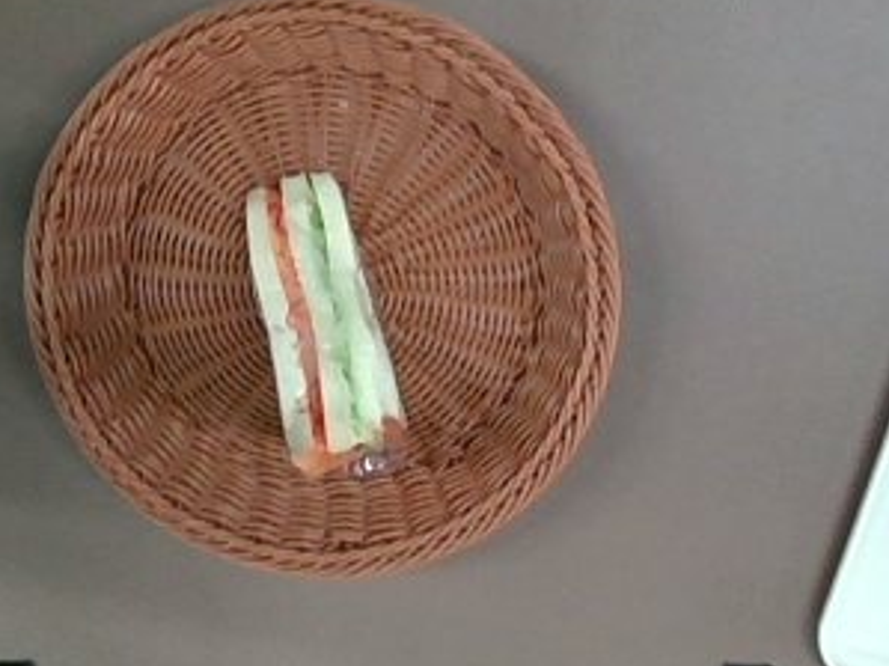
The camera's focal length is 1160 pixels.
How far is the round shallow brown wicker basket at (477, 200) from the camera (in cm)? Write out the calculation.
Actual span ≈ 29.1 cm
Edge pixels: (28, 283), (616, 283)
Apparent span = 616 - 28 = 588 px
Distance = focal length × actual span / apparent span = 1160 × 29.1 / 588 = 57.4 cm
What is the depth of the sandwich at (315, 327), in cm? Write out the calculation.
Actual span ≈ 5.2 cm
Edge pixels: (267, 340), (377, 312)
Apparent span = √((377 - 267)² + (340 - 312)²) = 114 px
Distance = focal length × actual span / apparent span = 1160 × 5.2 / 114 = 52.9 cm
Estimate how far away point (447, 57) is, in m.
0.536
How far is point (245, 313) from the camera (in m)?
0.613
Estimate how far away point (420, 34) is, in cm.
53.5
